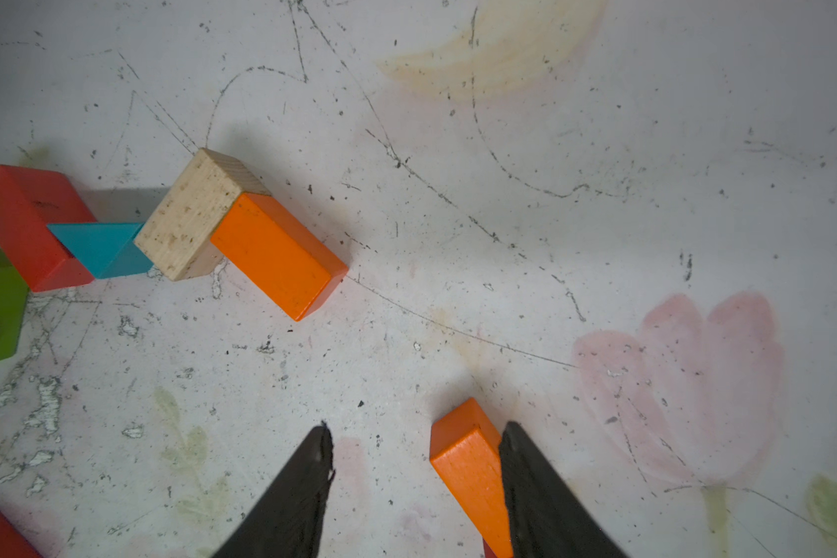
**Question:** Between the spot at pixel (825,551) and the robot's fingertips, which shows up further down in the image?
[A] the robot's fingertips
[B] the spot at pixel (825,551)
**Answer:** B

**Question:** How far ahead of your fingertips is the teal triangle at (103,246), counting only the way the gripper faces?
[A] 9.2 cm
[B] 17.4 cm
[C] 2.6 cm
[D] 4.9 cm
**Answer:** A

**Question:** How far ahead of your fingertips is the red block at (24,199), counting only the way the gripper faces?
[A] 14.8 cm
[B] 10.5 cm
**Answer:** B

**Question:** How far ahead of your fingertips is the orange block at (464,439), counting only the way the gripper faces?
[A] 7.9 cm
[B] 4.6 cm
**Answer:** B

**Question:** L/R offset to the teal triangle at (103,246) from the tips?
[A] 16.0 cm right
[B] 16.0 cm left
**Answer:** B

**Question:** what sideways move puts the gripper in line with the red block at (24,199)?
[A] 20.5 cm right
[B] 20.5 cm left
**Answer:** B

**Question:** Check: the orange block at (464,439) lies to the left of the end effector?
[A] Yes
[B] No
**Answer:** B

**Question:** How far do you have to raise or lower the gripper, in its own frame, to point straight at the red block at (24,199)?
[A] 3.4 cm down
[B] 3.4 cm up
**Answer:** B

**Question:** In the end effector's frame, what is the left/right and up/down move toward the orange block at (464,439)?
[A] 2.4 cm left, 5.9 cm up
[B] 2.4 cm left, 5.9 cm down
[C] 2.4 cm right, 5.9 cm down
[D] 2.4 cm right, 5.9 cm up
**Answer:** C

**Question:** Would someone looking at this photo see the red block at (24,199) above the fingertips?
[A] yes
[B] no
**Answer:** A

